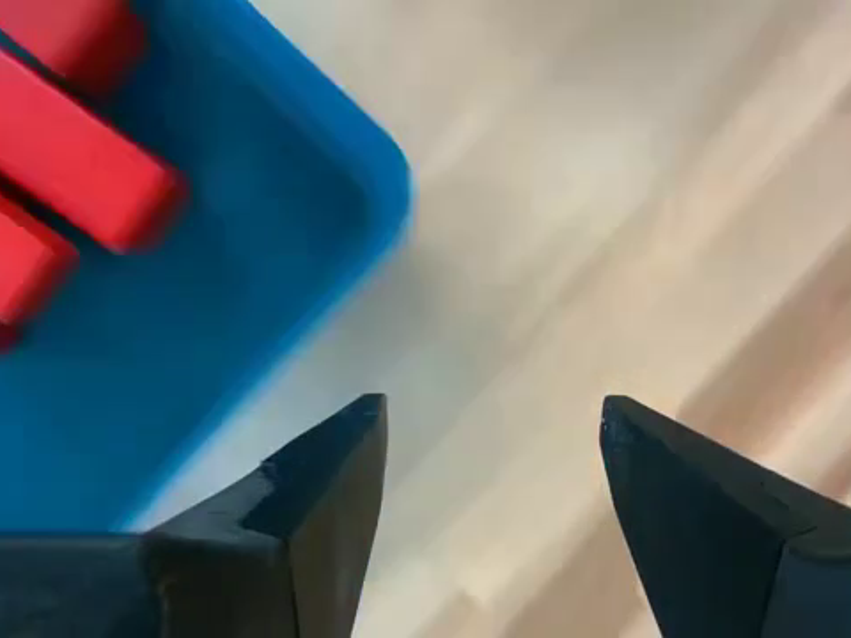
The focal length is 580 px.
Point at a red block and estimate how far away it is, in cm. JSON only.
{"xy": [6, 114], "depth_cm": 15.9}
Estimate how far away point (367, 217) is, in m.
0.21
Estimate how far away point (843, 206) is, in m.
0.23
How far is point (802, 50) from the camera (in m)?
0.22
